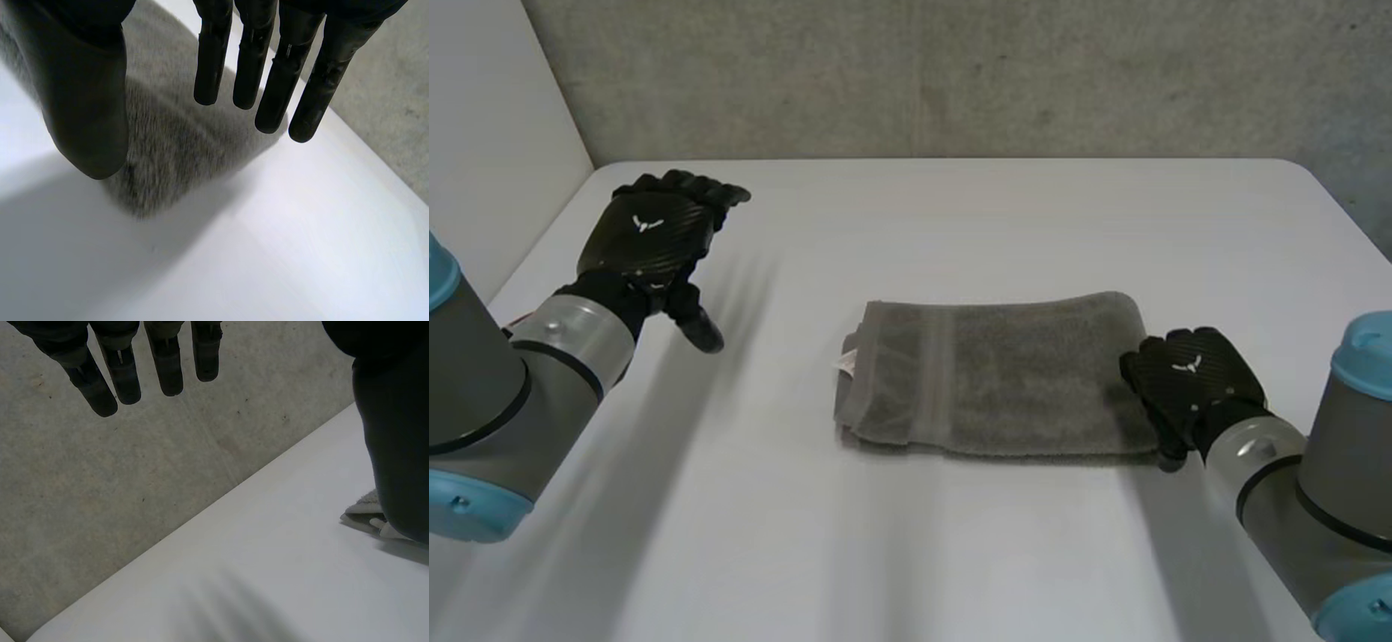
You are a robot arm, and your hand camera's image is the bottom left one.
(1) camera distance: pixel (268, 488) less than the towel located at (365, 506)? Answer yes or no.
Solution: no
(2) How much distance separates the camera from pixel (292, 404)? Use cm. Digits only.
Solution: 74.3
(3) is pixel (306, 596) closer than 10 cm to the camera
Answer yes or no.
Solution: no
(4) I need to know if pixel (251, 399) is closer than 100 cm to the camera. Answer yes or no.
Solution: yes
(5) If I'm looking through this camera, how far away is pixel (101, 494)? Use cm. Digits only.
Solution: 58.8
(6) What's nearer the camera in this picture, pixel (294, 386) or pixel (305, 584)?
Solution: pixel (305, 584)
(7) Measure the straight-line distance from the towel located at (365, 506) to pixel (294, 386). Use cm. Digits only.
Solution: 54.1
